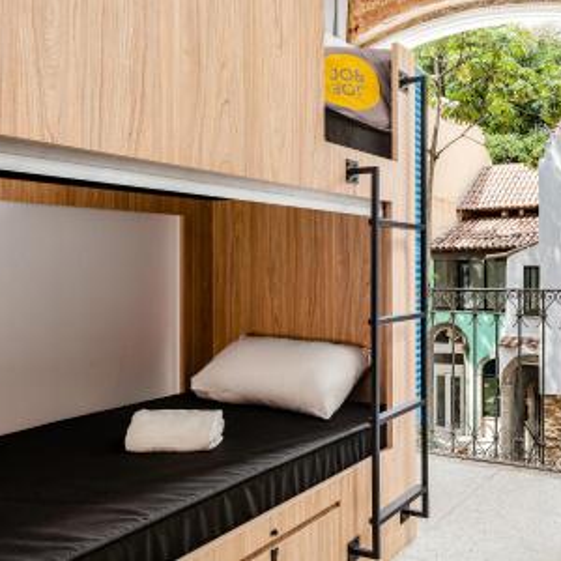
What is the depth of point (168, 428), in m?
2.03
